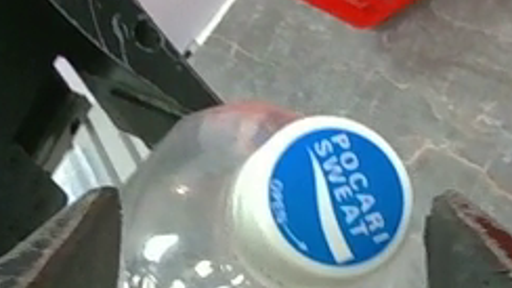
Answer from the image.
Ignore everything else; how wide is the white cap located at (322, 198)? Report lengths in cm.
approx. 3 centimetres
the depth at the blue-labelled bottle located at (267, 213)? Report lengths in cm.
approx. 14 centimetres
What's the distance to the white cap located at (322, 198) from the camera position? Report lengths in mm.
approx. 141 millimetres
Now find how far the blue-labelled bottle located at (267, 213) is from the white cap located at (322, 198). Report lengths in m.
approx. 0.01 metres
